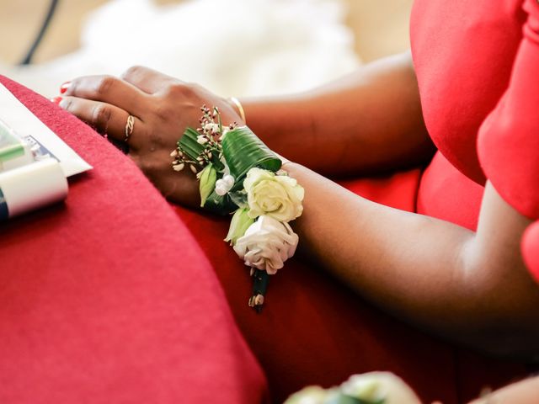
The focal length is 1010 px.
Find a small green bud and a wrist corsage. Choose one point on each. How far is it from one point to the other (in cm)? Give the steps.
Small green bud: at (207, 183), depth ≈ 75.8 cm
Wrist corsage: at (243, 194), depth ≈ 74.4 cm
Offset in the image plane ≈ 2.9 cm
Depth offset = 75.8 - 74.4 = 1.4 cm
Total distance = √(offset in the image plane² + depth offset²) = √(2.9² + 1.4²) = 3.2 cm
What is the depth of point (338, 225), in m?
0.734
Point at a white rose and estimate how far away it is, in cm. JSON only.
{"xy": [267, 244], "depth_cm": 71.4}
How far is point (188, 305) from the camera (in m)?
0.597
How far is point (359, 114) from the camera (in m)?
0.898
